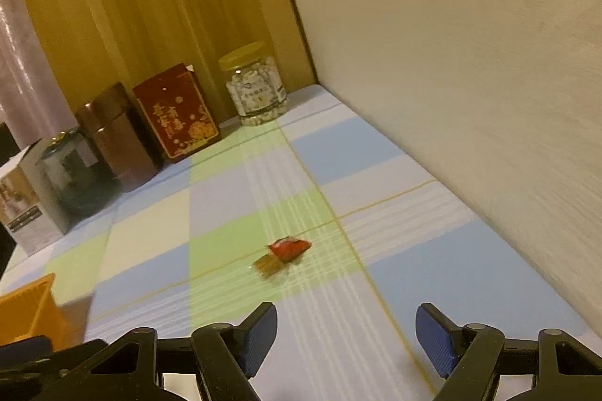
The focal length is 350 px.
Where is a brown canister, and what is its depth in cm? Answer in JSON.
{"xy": [110, 120], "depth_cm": 50.3}
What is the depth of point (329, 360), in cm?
24.9
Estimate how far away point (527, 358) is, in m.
0.079
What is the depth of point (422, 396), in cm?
21.0
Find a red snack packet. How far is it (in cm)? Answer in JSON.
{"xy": [288, 249], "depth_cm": 33.4}
